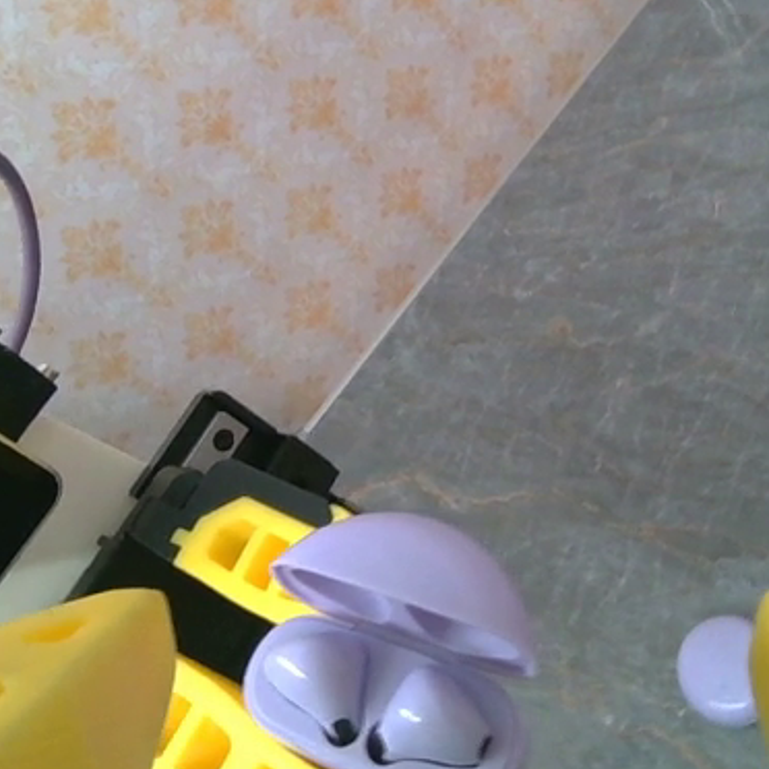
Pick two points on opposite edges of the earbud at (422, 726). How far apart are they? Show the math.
True span: about 1.7 cm
Edges: (387, 704), (480, 761)
Span in the image = sqrt((480 - 387)^2 + (761 - 704)^2) = 109 px
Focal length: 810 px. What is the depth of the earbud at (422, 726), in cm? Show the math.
Distance from the camera = focal length * true span / span in the image = 810 * 1.7 / 109 = 12.6 cm
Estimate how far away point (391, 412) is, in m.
0.661
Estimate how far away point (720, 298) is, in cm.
51.9
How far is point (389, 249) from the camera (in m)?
0.797
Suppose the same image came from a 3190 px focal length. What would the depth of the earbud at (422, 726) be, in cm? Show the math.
Distance from the camera = focal length * true span / span in the image = 3190 * 1.7 / 109 = 49.8 cm
